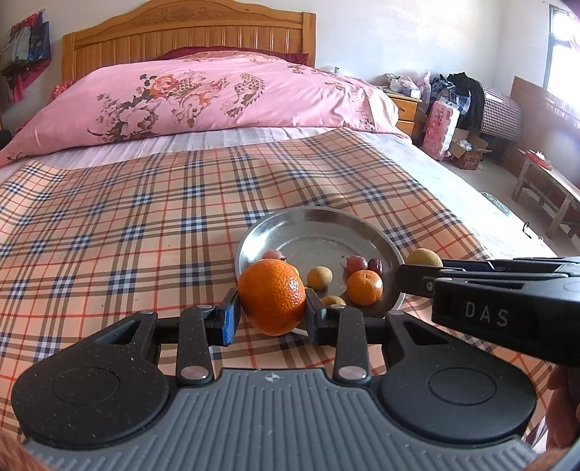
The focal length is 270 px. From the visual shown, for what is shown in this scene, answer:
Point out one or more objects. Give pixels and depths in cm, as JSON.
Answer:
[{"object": "plaid cloth", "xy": [109, 225], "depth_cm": 39.4}, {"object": "pink quilt", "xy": [218, 91], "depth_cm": 77.9}]

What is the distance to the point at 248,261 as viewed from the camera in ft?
1.079

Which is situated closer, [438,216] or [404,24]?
[438,216]

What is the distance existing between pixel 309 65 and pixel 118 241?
1932 millimetres

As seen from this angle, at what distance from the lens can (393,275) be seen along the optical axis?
0.313m

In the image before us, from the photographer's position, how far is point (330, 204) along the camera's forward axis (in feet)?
1.393

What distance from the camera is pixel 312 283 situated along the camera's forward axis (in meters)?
0.307

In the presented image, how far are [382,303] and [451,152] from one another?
2.420 meters

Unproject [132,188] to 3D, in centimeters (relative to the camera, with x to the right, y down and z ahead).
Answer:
(-28.2, -8.1, 47.4)

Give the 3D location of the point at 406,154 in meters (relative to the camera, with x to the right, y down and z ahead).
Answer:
(0.435, -0.250, 0.797)

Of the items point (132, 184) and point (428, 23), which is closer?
point (132, 184)

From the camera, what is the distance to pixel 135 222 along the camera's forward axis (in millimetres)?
399

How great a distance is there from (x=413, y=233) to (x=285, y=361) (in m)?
0.274

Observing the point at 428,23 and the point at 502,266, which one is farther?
the point at 428,23

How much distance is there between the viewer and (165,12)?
1.320 metres

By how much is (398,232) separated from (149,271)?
360 millimetres

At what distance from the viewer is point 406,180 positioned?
18.38 inches

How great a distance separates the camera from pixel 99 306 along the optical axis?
10.59 inches
